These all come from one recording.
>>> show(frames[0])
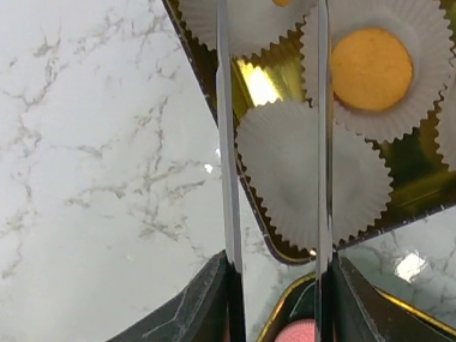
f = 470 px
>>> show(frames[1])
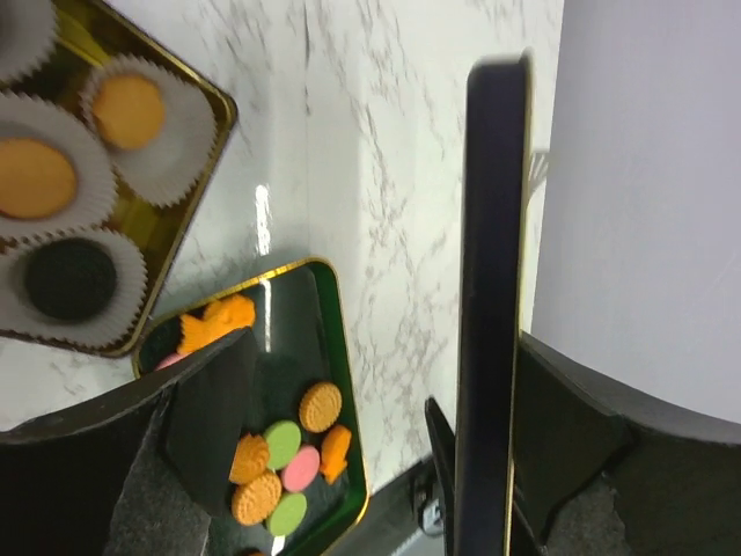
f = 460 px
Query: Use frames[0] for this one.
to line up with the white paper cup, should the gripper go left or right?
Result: Right.
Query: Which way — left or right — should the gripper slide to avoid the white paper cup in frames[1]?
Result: Right.
